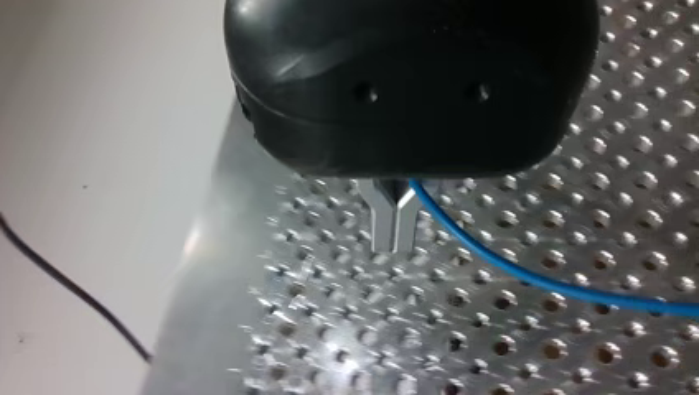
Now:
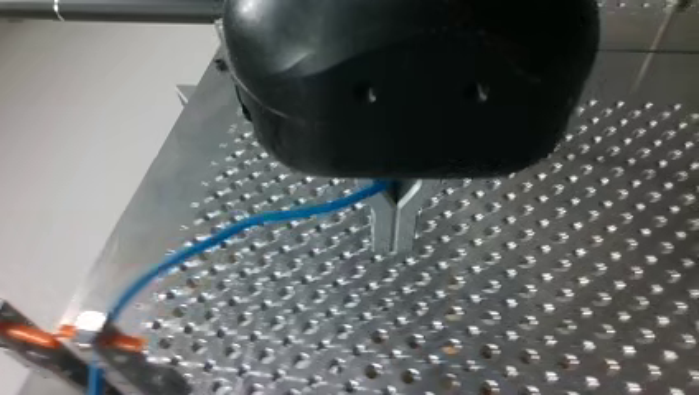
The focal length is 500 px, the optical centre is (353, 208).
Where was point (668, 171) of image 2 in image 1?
out of view
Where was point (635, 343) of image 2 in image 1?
out of view
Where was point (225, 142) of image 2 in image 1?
out of view
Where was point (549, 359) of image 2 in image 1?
out of view
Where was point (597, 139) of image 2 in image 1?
out of view
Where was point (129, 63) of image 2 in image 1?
out of view
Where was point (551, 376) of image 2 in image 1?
out of view
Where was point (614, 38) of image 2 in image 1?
out of view
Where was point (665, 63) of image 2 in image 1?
out of view
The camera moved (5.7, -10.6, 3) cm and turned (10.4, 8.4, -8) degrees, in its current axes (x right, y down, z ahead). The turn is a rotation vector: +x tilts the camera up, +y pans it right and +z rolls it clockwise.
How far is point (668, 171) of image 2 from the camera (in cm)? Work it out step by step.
In image 1: out of view, so can't triangulate
Depth by eye ≈ 33.5 cm
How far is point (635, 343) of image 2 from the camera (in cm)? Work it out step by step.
In image 1: out of view, so can't triangulate
Depth by eye ≈ 26.6 cm
